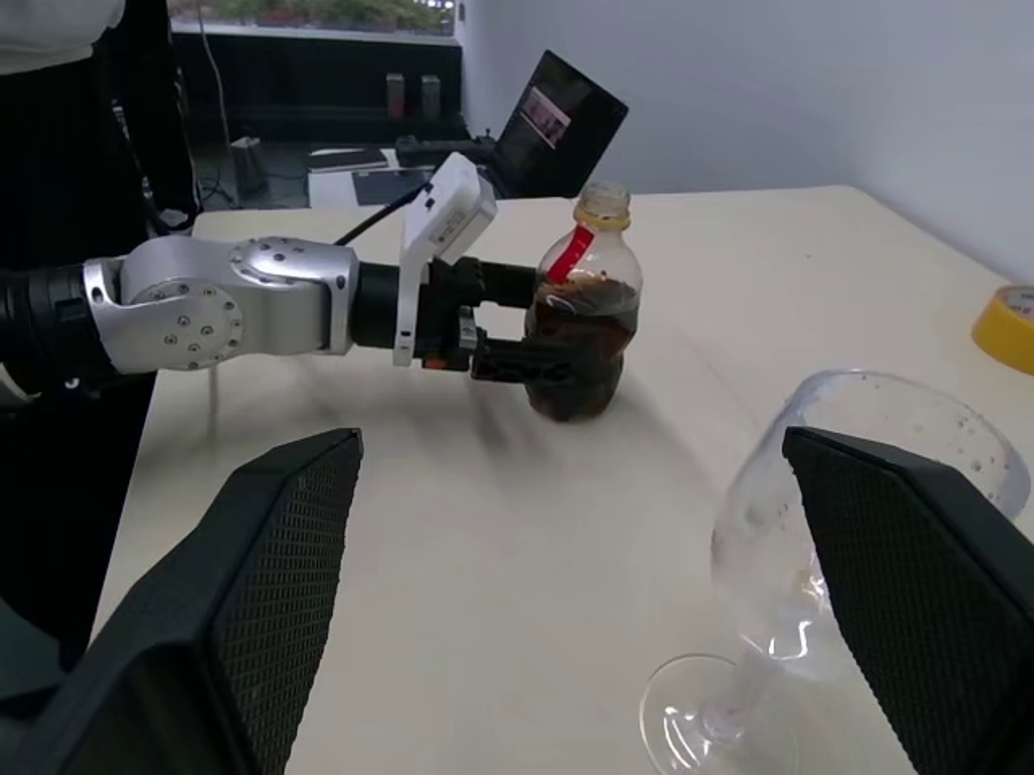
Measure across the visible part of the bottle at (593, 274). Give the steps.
Real size ≈ 15.1 cm
Edges: (554, 420), (618, 186)
Size in the image = √((618 - 554)² + (420 - 186)²) = 243 px
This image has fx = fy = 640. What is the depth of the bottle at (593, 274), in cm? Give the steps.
Distance from the camera = focal length · real size / size in the image = 640 · 15.1 / 243 = 39.8 cm
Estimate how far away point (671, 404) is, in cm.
44.2
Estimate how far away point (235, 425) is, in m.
0.39
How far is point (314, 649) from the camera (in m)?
0.08
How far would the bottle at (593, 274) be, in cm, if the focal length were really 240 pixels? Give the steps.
Distance from the camera = focal length · real size / size in the image = 240 · 15.1 / 243 = 14.9 cm
